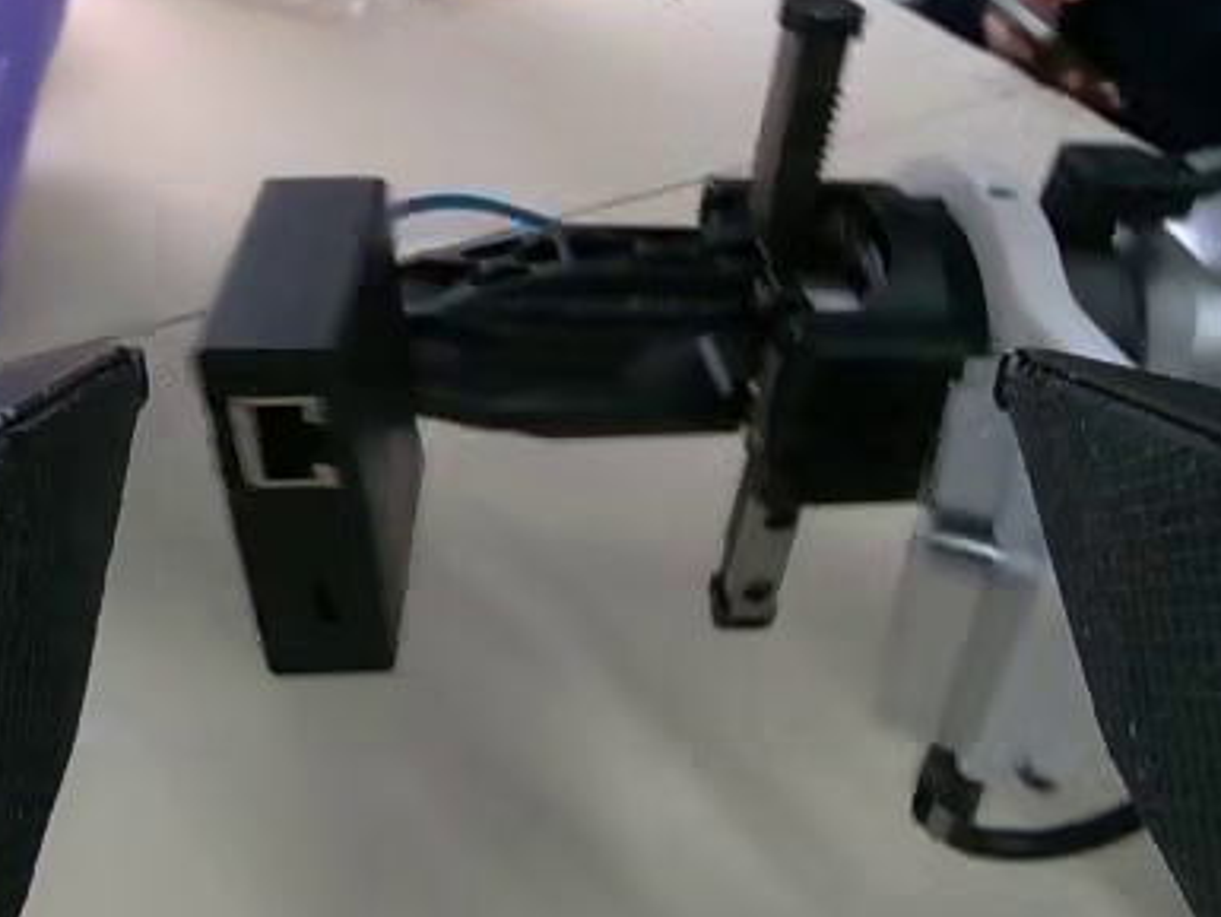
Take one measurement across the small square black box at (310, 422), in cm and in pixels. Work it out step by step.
Physical size ≈ 7.1 cm
Opposite edges: (284, 180), (338, 669)
Size in pixels = √((338 − 284)² + (669 − 180)²) = 492 px
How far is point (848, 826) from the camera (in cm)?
25.3
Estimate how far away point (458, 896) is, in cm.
21.7
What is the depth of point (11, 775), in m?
0.073
